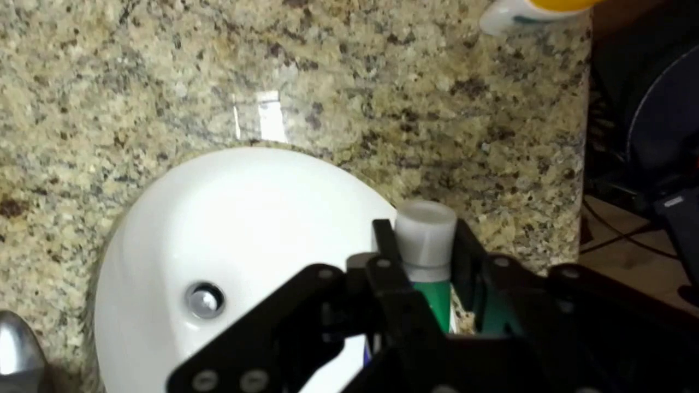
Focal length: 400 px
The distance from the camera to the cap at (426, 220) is 6.1 inches.
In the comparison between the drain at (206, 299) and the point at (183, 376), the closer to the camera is the point at (183, 376).
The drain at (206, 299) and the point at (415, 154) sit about 8.4 inches from each other.
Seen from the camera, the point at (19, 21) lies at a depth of 11.6 inches.
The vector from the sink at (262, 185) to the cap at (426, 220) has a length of 7.6 inches.
